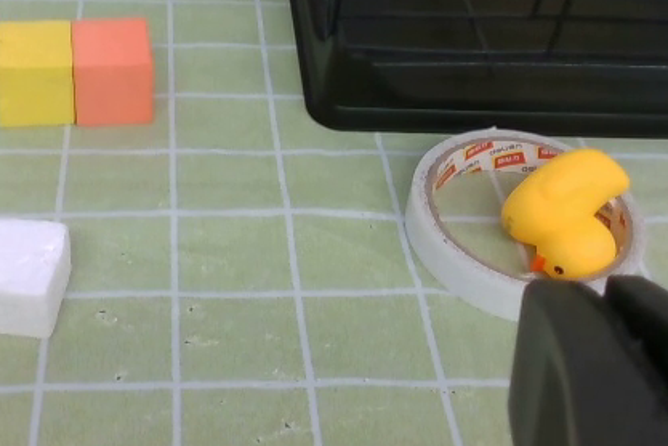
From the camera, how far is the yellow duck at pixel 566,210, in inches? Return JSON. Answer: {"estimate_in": 15.7}
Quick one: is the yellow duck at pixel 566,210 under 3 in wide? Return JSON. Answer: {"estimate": true}
